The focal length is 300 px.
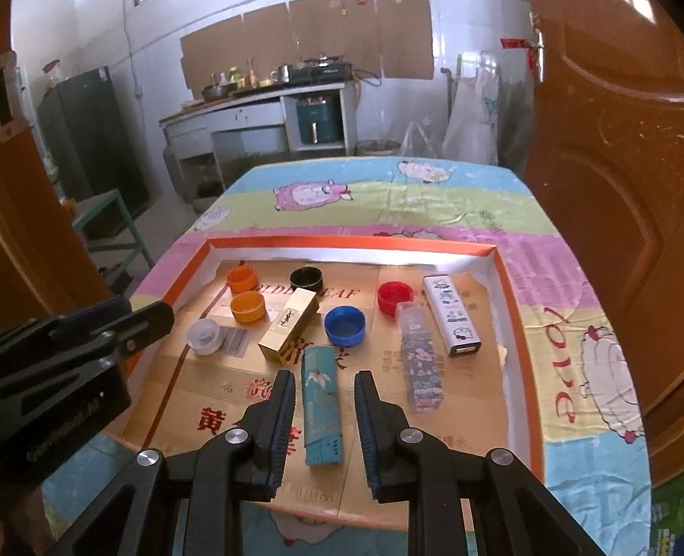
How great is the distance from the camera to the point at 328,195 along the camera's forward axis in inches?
16.82

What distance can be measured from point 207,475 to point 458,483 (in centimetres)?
6.5

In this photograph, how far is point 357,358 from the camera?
20.5cm

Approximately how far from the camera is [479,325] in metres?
0.218

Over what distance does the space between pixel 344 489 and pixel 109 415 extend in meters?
0.134

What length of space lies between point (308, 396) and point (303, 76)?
1.563m

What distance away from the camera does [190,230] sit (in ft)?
1.321

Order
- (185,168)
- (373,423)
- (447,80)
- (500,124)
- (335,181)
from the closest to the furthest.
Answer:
(373,423) < (335,181) < (500,124) < (447,80) < (185,168)

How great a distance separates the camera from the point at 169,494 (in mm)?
54

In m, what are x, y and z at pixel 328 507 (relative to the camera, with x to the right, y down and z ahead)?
(-0.006, 0.130, 0.133)

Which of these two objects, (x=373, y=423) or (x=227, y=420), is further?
(x=227, y=420)

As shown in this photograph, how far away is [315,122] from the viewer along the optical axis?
5.027ft

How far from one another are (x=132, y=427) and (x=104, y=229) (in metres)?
2.498

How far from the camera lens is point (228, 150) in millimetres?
1731

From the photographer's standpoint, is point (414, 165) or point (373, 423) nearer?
point (373, 423)

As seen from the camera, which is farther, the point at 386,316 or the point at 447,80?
the point at 447,80

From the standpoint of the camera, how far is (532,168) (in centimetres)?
78.5

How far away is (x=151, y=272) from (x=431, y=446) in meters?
0.375

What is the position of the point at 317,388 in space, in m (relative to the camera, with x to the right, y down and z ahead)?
(-0.015, 0.069, 0.178)

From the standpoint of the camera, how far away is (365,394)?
99 millimetres

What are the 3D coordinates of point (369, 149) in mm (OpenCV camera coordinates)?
(173, -796, 1719)

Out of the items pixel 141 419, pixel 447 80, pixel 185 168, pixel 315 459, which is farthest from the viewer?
pixel 185 168

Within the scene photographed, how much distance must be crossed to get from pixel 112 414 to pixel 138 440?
14.7cm
